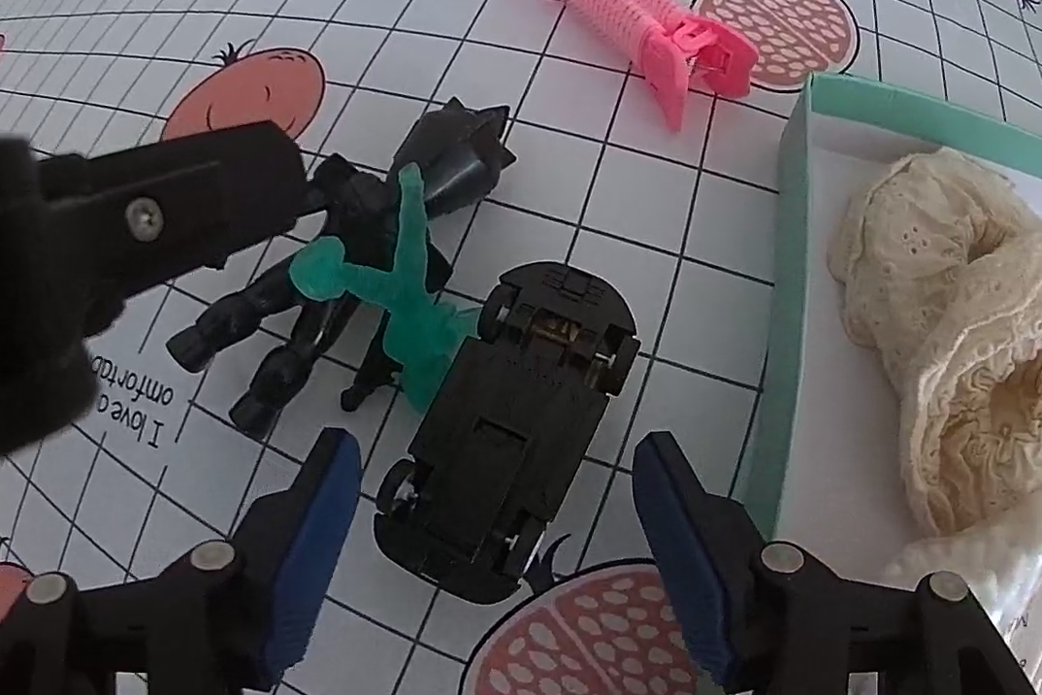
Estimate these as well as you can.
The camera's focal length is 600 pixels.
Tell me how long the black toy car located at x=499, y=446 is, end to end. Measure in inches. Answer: 2.9 inches
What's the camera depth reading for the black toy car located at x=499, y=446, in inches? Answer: 4.7 inches
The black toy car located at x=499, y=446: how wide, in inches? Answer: 1.3 inches
